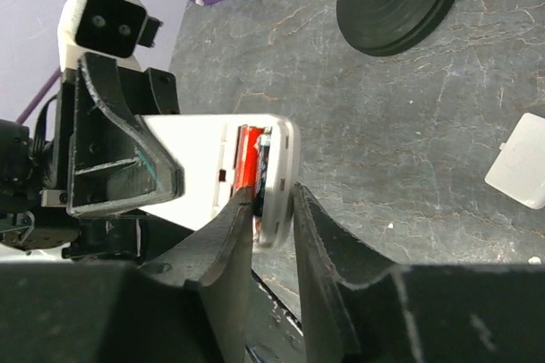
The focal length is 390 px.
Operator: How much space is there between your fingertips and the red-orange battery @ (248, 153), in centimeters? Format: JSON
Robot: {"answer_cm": 2.0}
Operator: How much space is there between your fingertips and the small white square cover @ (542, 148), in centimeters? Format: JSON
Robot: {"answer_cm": 17.1}
